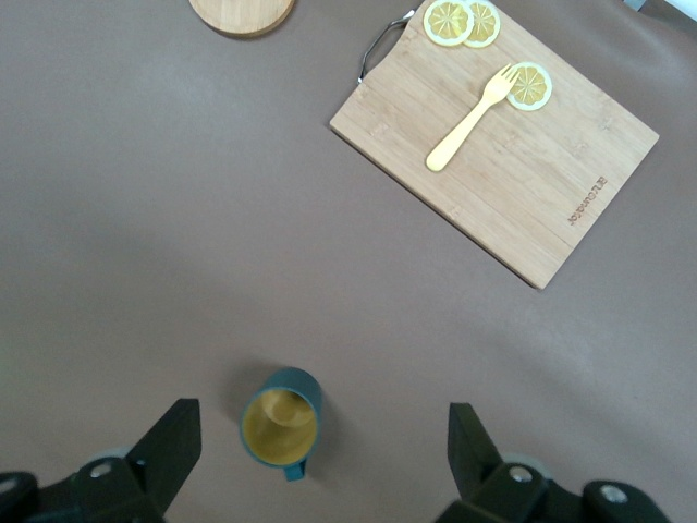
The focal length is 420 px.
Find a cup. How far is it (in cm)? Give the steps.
Location: (279, 424)
Endpoints: (265, 464), (302, 371)
Size in the image = sqrt((302 - 265)^2 + (464 - 371)^2) = 100 px
Actual size ≈ 11.1 cm
Depth = focal length * actual size / size in the image = 420 * 11.1 / 100 = 46.6 cm
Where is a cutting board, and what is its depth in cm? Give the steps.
Location: (534, 177)
Endpoints: (391, 50), (599, 214)
Size in the image = sqrt((599 - 391)^2 + (214 - 50)^2) = 265 px
Actual size ≈ 32.2 cm
Depth = focal length * actual size / size in the image = 420 * 32.2 / 265 = 51.0 cm
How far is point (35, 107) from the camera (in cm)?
51.6
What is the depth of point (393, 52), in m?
0.50
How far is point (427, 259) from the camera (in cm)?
52.3
